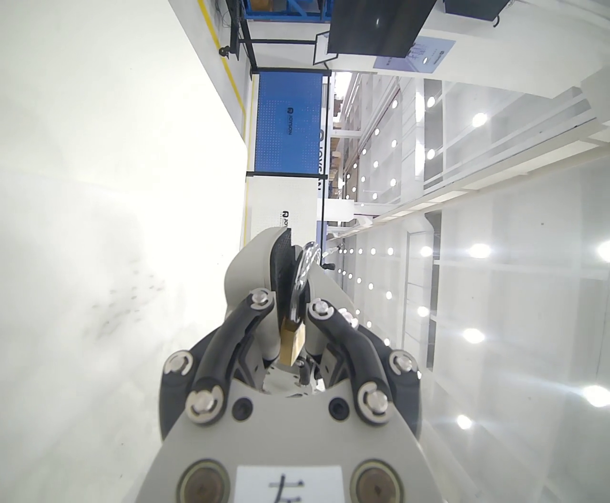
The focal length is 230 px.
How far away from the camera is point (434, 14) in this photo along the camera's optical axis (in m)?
2.23

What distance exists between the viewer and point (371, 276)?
635.4cm

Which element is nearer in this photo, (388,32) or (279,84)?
(388,32)

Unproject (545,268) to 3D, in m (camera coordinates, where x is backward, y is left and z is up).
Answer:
(-2.887, -3.433, -0.230)

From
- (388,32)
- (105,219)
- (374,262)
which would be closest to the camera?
(105,219)

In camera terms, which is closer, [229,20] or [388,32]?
[388,32]

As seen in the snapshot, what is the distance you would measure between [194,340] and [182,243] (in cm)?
19.9

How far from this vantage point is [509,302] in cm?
328.8

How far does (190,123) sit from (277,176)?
2948mm

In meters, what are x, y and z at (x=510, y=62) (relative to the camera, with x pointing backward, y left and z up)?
(-2.445, -2.609, 2.312)

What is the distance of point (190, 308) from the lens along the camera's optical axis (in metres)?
0.39

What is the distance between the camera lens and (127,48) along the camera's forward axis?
19.4 centimetres

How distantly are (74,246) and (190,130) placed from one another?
24.1 centimetres

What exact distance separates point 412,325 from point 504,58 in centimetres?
473.5

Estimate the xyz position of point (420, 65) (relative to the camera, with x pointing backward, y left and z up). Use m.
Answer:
(-2.791, -1.608, 2.425)

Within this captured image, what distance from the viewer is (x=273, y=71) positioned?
10.180 feet

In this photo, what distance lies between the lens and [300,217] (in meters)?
3.13

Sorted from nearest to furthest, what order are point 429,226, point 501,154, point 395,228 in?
point 501,154, point 429,226, point 395,228

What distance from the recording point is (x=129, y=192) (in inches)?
8.78

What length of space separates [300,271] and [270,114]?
358.9cm

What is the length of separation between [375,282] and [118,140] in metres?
6.55

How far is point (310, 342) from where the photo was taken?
0.10 meters

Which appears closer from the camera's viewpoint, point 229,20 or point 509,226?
point 229,20
